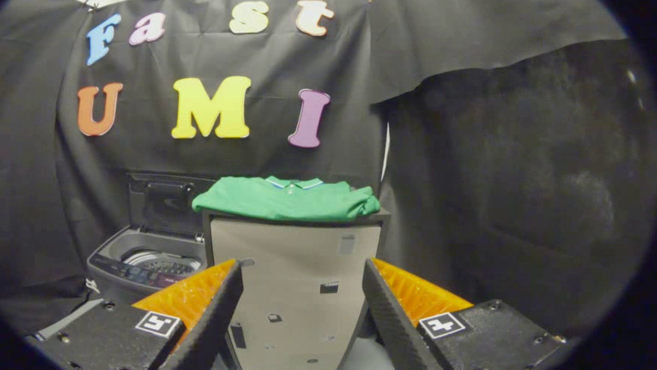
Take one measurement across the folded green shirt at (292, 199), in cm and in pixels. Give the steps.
True size ≈ 39.0 cm
Edge pixels: (199, 193), (380, 205)
Size in pixels = √((380 − 199)² + (205 − 193)²) = 181 px
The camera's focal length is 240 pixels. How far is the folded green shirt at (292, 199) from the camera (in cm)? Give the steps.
Distance = focal length × true size / size in pixels = 240 × 39.0 / 181 = 51.7 cm
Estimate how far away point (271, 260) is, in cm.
48.4
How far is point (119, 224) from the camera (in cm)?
99.8
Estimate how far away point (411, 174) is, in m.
0.907
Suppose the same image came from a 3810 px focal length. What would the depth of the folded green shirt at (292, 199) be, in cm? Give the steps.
Distance = focal length × true size / size in pixels = 3810 × 39.0 / 181 = 820.9 cm
